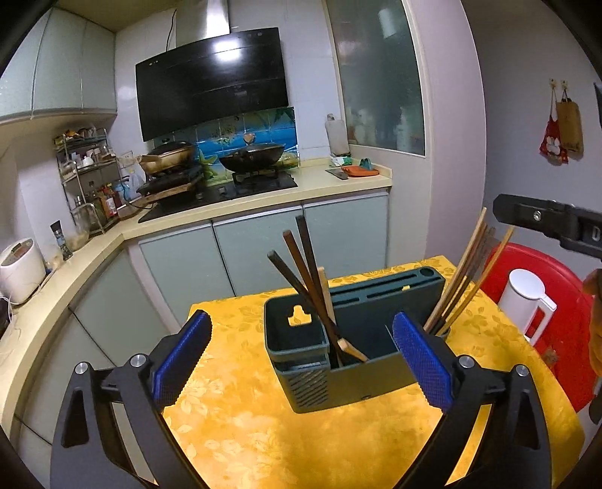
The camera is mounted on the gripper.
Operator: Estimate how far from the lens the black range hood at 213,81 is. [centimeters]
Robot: 92.2
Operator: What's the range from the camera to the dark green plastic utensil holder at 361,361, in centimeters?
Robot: 21.8
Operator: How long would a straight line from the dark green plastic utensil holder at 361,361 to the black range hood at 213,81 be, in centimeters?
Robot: 133.6
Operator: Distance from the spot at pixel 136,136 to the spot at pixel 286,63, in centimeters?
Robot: 101.6
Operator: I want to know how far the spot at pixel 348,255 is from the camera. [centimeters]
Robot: 104.5
